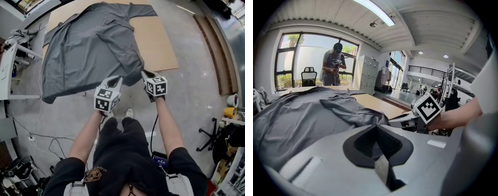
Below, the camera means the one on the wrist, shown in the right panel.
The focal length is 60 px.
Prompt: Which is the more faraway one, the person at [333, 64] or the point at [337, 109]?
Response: the person at [333, 64]

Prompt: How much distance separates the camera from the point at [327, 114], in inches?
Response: 8 inches

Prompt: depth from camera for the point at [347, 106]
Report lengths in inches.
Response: 13 inches

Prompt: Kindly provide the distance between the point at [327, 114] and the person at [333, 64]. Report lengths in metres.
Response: 1.25 metres

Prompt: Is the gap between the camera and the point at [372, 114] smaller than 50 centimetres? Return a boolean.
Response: true

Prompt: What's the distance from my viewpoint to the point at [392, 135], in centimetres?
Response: 7 centimetres

